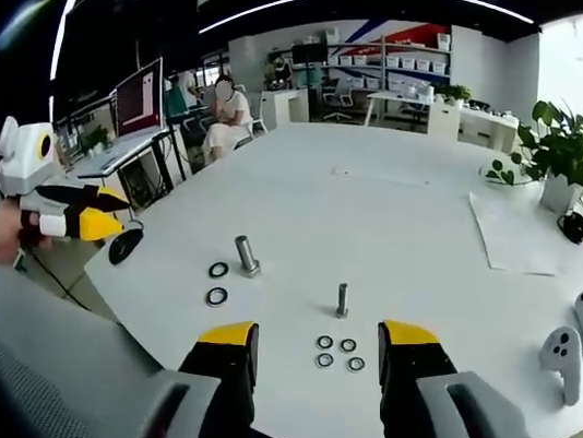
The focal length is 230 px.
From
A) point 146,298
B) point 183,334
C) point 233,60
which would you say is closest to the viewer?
point 183,334

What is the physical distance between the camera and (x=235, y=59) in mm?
5051

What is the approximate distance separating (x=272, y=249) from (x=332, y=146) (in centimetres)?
55.0

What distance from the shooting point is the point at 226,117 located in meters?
2.333

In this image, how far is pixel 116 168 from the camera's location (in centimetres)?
48.4

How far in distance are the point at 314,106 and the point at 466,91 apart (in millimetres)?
2892

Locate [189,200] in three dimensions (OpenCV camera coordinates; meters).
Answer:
(-0.279, -0.051, 0.586)

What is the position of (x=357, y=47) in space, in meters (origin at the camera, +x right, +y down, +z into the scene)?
(1.481, -4.140, 4.244)

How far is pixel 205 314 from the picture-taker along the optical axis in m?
0.296

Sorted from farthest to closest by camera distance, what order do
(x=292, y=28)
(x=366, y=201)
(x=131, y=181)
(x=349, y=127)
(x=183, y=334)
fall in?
(x=292, y=28)
(x=131, y=181)
(x=349, y=127)
(x=366, y=201)
(x=183, y=334)

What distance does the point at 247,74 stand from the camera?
4.975 metres

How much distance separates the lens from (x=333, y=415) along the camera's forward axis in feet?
0.556

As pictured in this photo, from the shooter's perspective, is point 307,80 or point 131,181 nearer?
point 131,181

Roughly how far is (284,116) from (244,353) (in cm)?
406.1

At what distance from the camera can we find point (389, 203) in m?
0.469

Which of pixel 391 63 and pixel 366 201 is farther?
pixel 391 63

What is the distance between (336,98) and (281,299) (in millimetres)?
5092

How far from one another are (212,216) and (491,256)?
1.921ft

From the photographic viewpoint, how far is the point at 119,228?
18.0 cm

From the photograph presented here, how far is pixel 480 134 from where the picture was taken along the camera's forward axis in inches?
136.54

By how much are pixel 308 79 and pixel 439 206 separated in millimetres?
4170

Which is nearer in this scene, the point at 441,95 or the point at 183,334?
the point at 183,334

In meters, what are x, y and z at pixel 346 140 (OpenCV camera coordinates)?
(0.218, -0.318, 0.872)
